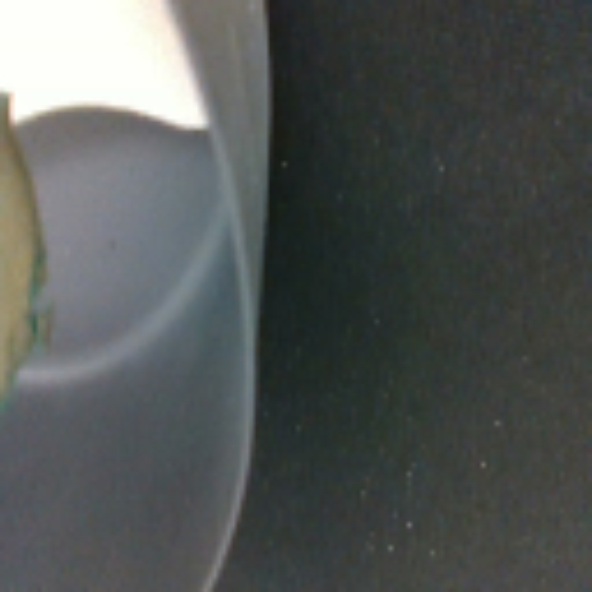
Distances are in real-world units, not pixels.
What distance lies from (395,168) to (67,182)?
0.209 feet

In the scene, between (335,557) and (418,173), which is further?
(335,557)

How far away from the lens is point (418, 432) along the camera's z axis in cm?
14.0

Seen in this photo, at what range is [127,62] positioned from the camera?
0.099 metres

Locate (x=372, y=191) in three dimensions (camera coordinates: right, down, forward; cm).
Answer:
(1.6, -1.7, 11.4)

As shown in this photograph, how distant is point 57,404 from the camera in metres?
0.126

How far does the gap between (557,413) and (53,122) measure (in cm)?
12.2

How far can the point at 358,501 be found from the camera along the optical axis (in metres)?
0.148

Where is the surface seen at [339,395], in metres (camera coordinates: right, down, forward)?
(0.011, 0.017, 0.134)

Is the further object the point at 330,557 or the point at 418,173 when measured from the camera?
the point at 330,557

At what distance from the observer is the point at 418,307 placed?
0.412ft

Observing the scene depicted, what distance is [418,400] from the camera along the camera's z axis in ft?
0.446

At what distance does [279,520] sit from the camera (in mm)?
150

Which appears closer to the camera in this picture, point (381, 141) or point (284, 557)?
point (381, 141)

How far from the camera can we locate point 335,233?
0.385ft

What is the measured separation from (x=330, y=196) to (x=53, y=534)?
80 mm

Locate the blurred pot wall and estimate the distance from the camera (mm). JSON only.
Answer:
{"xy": [164, 349], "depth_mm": 120}
